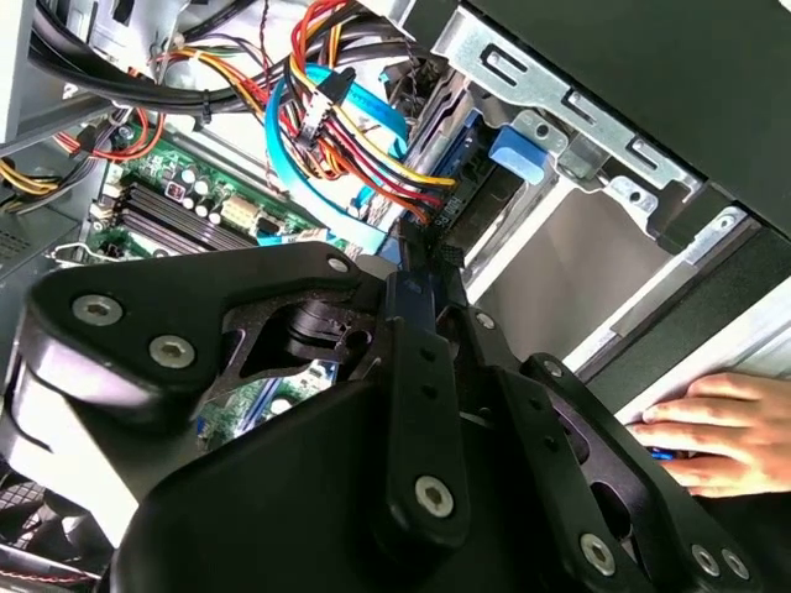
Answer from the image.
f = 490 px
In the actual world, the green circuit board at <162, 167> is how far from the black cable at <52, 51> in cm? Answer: 12.3 centimeters
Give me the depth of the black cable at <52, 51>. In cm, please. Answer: 18.2 centimeters
